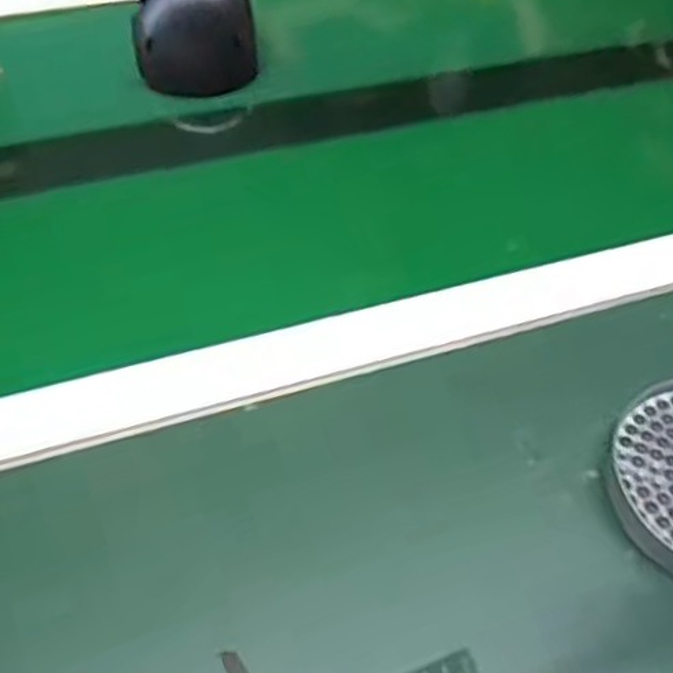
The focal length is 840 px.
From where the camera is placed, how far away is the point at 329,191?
1129 millimetres

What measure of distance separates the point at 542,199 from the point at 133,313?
548 millimetres

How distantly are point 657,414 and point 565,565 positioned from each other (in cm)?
14.8

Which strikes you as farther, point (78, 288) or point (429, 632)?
point (78, 288)

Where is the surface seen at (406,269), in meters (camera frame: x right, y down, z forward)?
(0.097, -0.092, 1.150)

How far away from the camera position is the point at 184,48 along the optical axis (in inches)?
24.66

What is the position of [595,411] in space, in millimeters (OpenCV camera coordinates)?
(170, 49, 537)

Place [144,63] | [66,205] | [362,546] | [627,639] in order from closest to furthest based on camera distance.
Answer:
[627,639]
[362,546]
[144,63]
[66,205]

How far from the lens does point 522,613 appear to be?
544mm

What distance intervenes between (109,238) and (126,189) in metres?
0.066

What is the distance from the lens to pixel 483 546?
1.837ft

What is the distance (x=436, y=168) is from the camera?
108.1cm

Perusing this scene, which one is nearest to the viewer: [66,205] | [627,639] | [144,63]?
[627,639]

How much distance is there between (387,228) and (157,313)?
1.063 ft

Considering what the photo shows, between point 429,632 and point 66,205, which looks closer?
point 429,632

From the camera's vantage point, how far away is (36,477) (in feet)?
1.681

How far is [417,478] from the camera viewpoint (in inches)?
22.70

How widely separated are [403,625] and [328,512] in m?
0.089

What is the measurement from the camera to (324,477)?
579 mm

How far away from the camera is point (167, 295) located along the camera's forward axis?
44.68 inches

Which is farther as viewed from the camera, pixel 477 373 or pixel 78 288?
pixel 78 288

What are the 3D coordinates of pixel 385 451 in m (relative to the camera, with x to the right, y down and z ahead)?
(0.035, 0.079, 0.580)

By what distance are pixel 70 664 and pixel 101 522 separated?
0.265 ft
